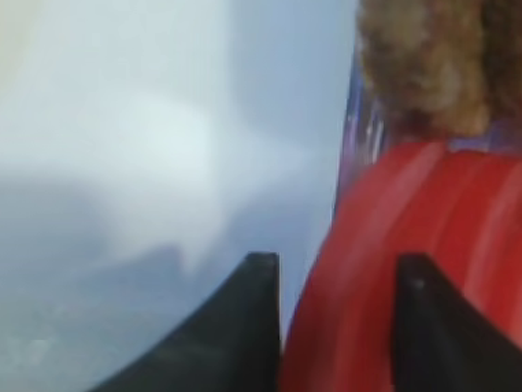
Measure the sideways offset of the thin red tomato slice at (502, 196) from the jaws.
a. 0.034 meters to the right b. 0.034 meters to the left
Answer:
a. 0.034 meters to the right
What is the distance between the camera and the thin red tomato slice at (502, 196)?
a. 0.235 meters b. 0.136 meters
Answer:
b. 0.136 meters
